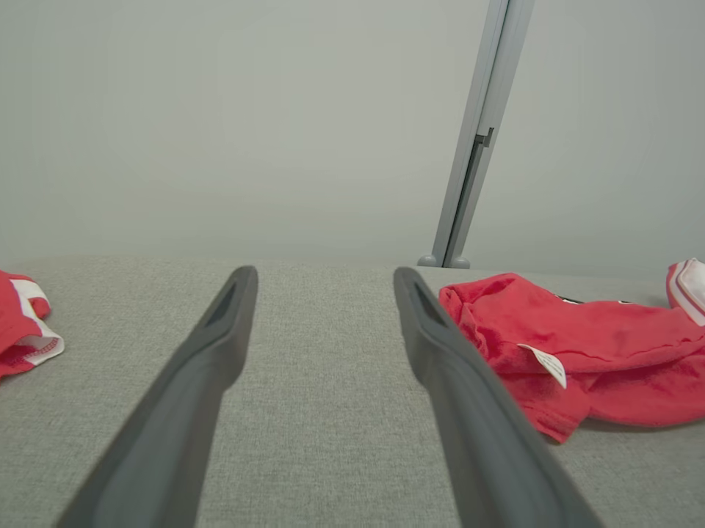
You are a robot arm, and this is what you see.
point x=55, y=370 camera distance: 243 millimetres
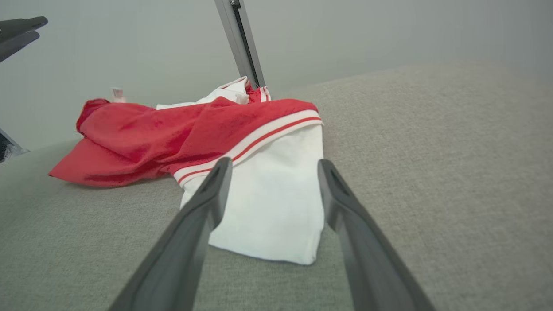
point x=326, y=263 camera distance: 131 millimetres
